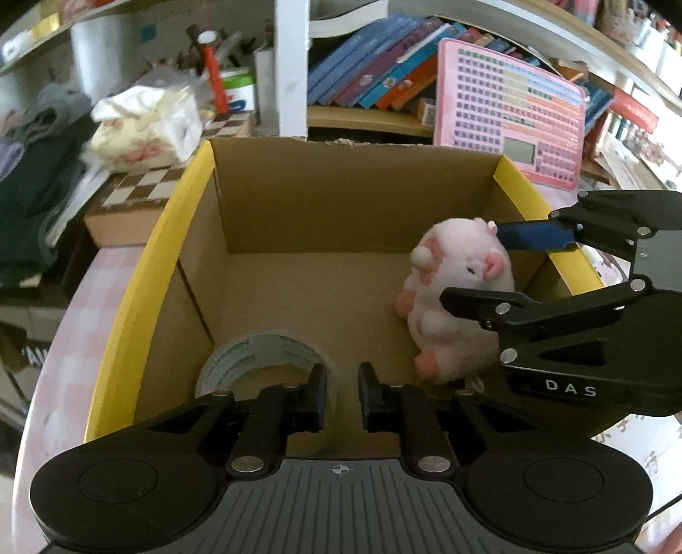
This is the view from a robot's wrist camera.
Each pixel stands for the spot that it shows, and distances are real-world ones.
- how far pixel (384, 302) from pixel (445, 246)
Answer in a sentence.
- Pixel (384, 302) and pixel (445, 246) sit about 86 mm from each other.
- Quick one: depth of pixel (305, 257)? Answer in a sentence.
- The range from the camera to pixel (305, 257) is 275 mm.
- Given pixel (445, 246) and pixel (224, 301), return the one farther from the camera. Answer in a sentence.
- Of pixel (445, 246) and pixel (224, 301), the more distant from the viewpoint is pixel (224, 301).
- I'm trying to figure out if pixel (236, 294) or pixel (354, 70) is closer to the camera. Which? Answer in a sentence.
- Of pixel (354, 70) and pixel (236, 294), the one nearer the lens is pixel (236, 294).
- Compute the depth difference, pixel (178, 177) minus pixel (384, 302). Answer in a sentence.
- The camera's distance to pixel (178, 177) is greater than its distance to pixel (384, 302) by 48 mm.
- How far is it from pixel (224, 301) over to pixel (305, 257)? Answer in a sentence.
- The straight-line distance between pixel (224, 301) and pixel (305, 257) is 80 mm.
- I need the actual distance from pixel (236, 294) to pixel (178, 177), not the on-screen one. Answer in a sentence.
- Between pixel (236, 294) and pixel (178, 177), the distance is 163 mm.
